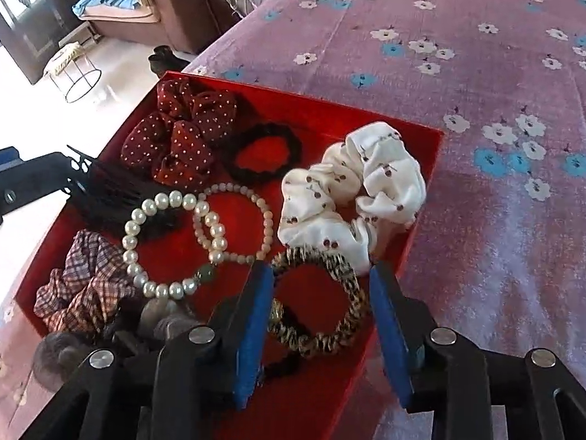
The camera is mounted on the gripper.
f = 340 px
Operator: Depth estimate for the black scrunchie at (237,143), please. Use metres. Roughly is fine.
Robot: 0.25 metres
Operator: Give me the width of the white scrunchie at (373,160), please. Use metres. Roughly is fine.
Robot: 0.08 metres
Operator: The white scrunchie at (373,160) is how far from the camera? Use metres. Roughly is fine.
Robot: 0.18 metres
